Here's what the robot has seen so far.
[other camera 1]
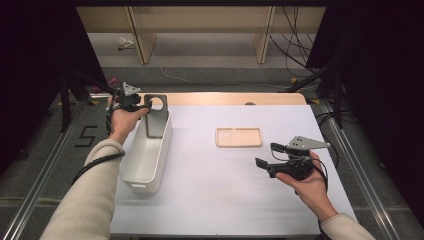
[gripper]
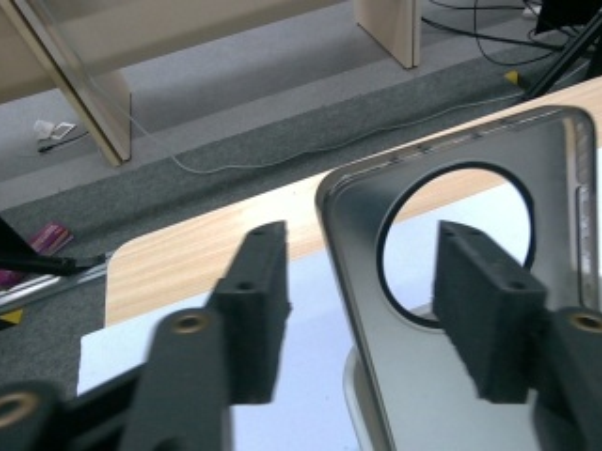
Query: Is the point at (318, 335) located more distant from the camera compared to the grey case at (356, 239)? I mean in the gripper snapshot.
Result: yes
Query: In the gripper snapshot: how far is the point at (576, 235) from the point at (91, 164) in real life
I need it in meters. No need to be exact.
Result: ~1.80 m
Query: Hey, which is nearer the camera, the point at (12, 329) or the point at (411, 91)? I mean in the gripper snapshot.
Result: the point at (12, 329)
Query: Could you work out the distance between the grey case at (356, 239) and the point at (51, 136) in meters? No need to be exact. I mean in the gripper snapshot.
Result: ~2.10 m
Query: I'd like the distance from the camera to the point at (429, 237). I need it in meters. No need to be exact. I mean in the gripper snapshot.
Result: ~0.27 m
